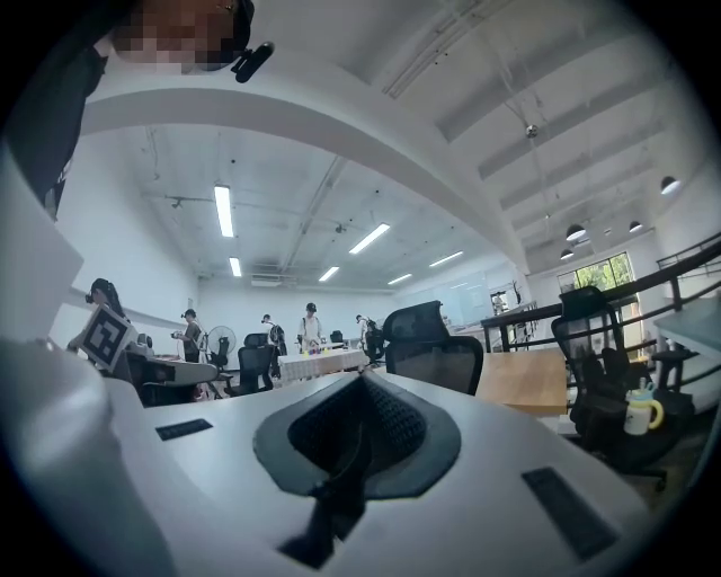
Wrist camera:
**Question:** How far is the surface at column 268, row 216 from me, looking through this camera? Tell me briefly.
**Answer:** It's roughly 3.2 metres from the lens.

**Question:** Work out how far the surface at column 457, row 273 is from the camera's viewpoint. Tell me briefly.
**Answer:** Its depth is about 5.5 metres.

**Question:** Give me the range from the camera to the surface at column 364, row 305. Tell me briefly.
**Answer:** It's about 7.0 metres away.

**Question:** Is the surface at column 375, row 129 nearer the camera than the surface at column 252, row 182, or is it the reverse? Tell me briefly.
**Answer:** The surface at column 375, row 129 is closer to the camera.

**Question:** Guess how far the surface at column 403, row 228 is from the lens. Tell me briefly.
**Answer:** 4.7 metres.

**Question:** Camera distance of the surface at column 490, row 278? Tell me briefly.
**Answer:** Around 4.8 metres.

